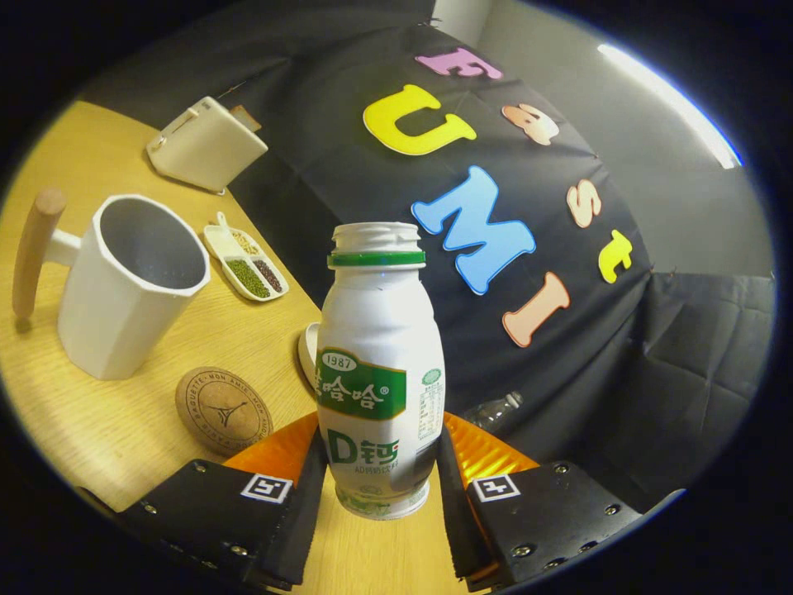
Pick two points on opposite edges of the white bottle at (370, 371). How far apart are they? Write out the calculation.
Actual size ≈ 5.1 cm
Edges: (316, 375), (443, 366)
Size in pixels = √((443 − 316)² + (375 − 366)²) = 127 px
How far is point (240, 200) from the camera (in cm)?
72.3
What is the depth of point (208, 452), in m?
0.131
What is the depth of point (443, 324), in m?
0.839
